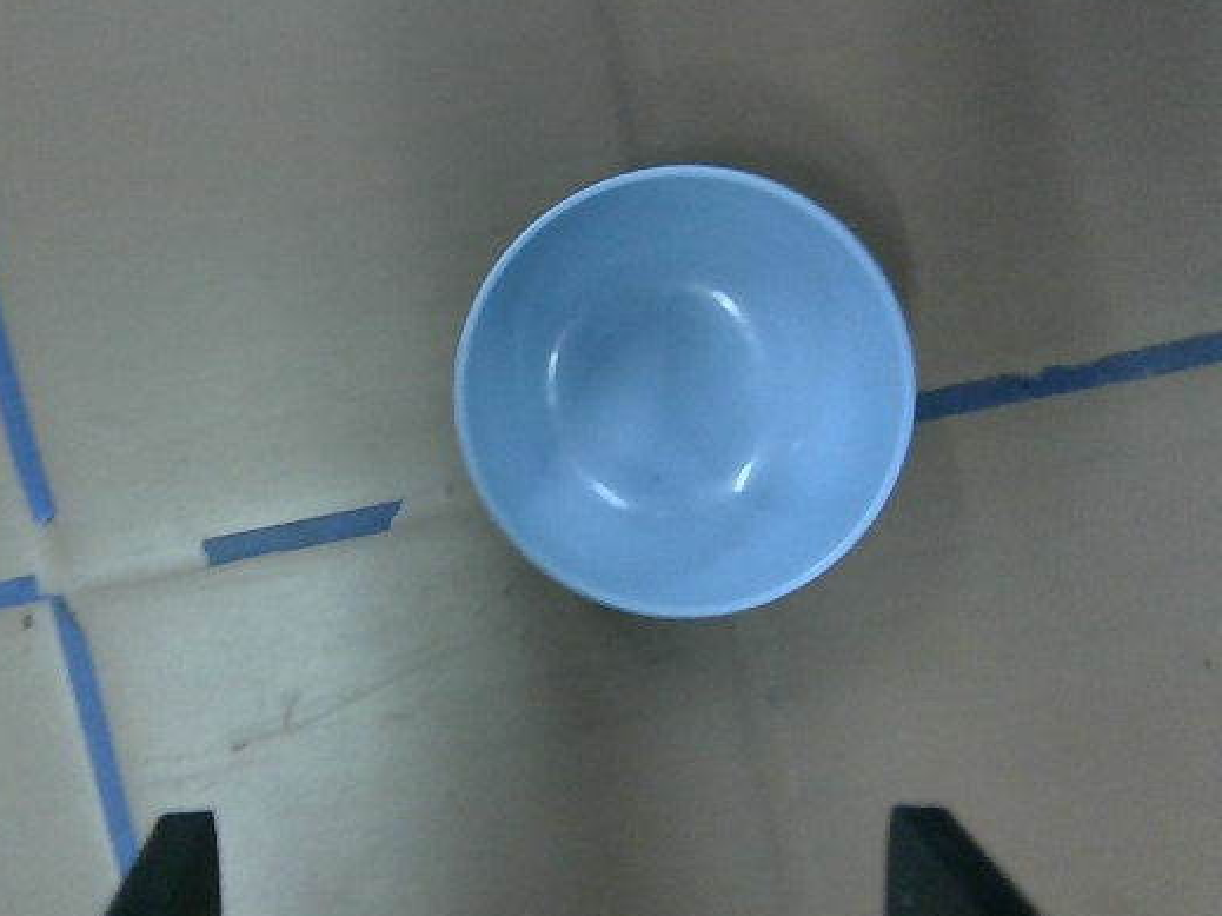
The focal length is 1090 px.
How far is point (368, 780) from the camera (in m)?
0.447
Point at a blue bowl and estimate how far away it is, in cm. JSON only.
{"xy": [686, 382], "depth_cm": 39.0}
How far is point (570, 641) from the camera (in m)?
0.435
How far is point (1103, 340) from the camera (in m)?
0.409
